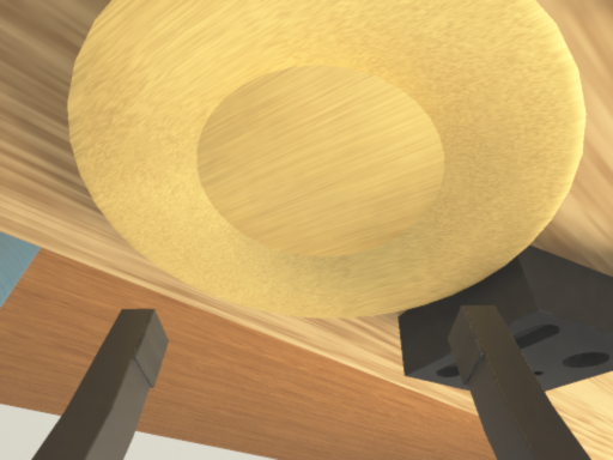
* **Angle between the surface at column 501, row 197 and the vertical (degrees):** 68°
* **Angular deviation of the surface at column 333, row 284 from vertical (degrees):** 68°
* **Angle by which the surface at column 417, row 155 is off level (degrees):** 0°
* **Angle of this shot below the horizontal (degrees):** 40°
